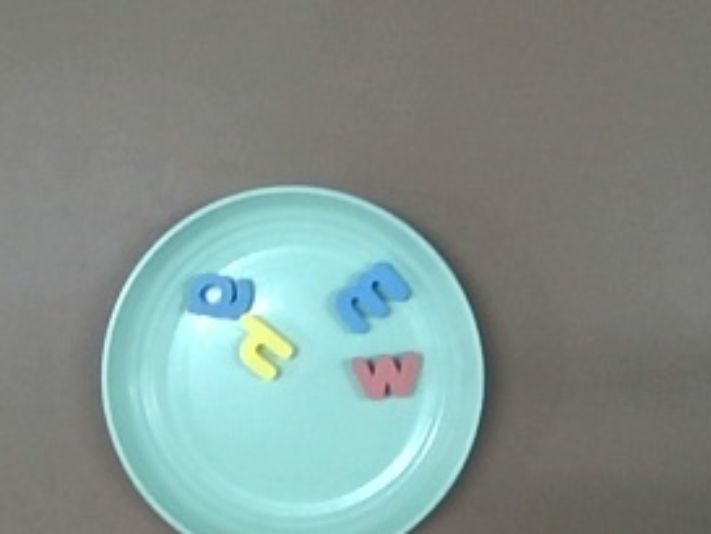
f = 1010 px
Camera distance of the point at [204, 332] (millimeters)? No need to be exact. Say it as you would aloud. five hundred forty-four millimetres
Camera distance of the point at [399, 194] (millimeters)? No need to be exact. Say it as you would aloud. five hundred fifty-two millimetres
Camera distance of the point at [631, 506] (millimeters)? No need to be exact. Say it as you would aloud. five hundred forty-three millimetres
